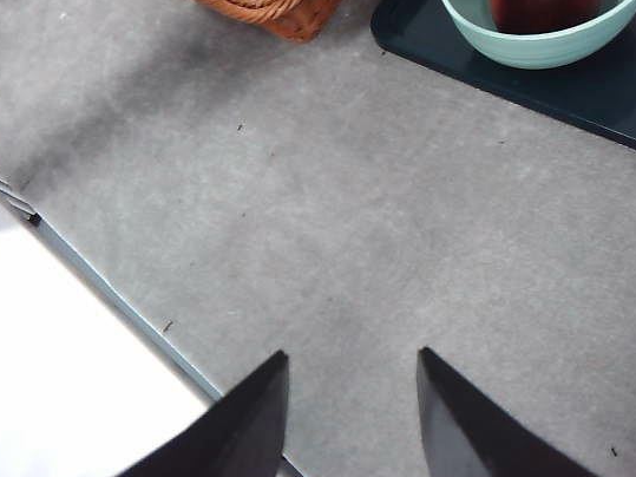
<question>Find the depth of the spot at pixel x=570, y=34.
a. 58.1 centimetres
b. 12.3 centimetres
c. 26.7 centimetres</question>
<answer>c</answer>
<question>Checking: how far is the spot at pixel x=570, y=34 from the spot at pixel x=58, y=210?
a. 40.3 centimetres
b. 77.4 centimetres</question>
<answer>a</answer>
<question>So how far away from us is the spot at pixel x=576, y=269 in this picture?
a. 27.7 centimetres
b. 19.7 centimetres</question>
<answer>a</answer>
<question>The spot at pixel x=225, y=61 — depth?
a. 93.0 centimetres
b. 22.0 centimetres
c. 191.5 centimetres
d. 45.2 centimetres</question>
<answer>d</answer>
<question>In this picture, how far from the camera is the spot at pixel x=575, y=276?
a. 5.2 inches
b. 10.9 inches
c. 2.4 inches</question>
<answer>b</answer>
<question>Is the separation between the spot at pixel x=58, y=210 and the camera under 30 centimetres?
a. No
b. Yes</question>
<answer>a</answer>
